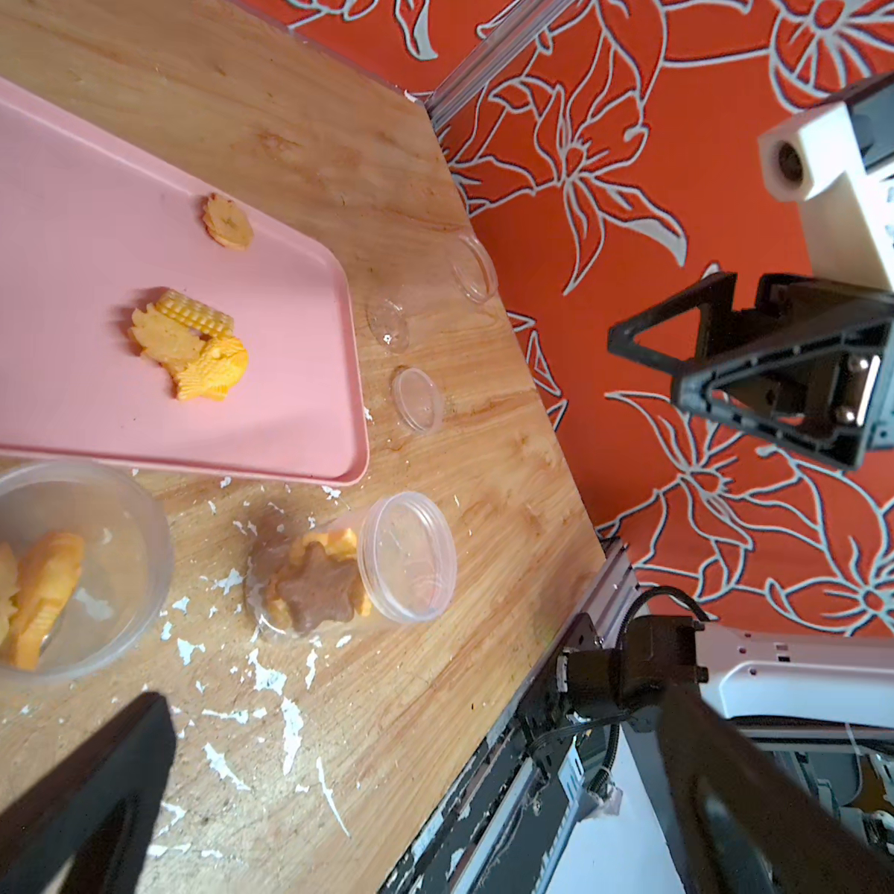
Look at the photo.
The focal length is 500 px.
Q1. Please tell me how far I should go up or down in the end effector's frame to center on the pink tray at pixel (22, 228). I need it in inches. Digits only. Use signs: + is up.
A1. 2.2

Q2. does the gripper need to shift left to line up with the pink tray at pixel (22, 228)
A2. yes

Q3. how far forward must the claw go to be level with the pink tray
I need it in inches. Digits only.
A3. 9.8

